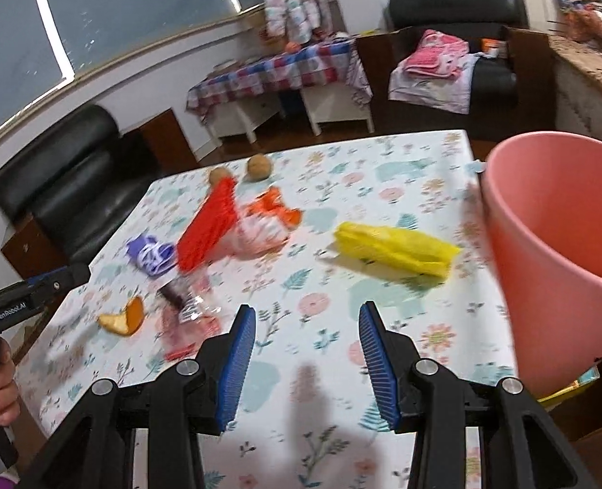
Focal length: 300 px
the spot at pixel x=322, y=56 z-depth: 130 cm.
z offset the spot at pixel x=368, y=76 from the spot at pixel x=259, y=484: 112 cm.
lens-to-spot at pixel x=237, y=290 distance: 25 cm.
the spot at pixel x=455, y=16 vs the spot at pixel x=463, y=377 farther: The spot at pixel x=455, y=16.
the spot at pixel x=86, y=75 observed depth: 119 cm.
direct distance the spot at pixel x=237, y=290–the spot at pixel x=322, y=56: 145 cm.
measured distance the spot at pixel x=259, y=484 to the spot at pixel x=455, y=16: 192 cm.
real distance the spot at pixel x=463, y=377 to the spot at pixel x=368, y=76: 143 cm.
